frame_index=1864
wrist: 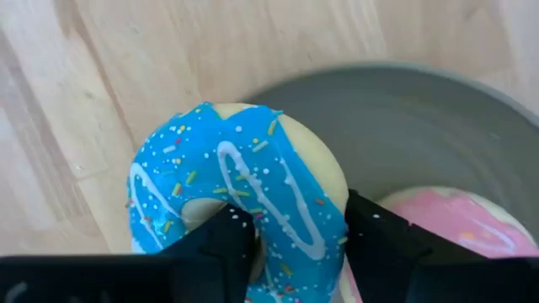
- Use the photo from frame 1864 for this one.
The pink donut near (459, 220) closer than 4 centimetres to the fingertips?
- Nope
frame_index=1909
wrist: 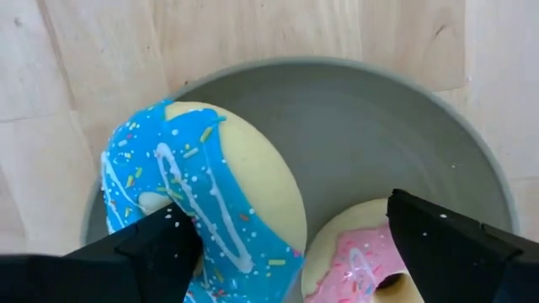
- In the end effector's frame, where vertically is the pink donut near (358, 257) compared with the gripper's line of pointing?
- Around 3.5 centimetres down, I think.
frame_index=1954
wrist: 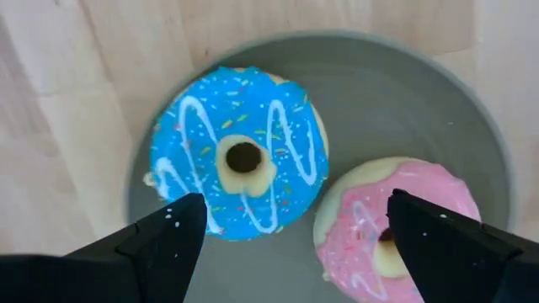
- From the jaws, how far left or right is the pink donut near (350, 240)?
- My estimate is 2.8 centimetres right.
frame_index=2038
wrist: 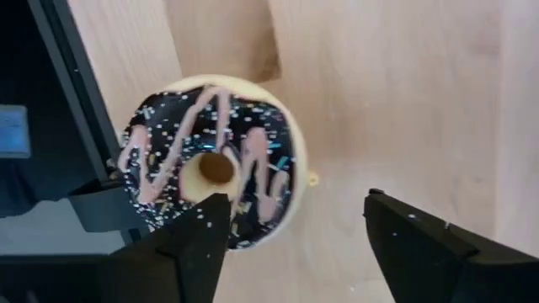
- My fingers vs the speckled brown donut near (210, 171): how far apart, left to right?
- Maybe 3.8 centimetres left.
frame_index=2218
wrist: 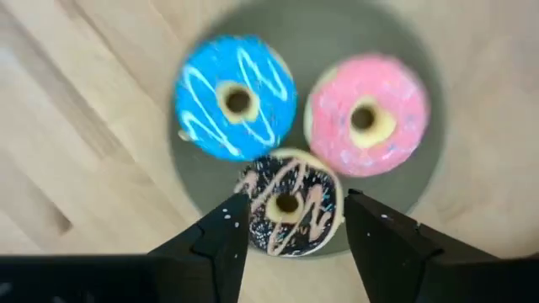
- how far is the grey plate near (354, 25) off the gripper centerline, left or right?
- 4.6 centimetres right.
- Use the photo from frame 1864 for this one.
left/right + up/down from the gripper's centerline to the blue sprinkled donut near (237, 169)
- Go 2.0 centimetres left and 2.4 centimetres up.
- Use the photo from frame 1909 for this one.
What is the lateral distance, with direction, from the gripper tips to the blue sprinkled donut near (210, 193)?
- 2.8 centimetres left, more or less.
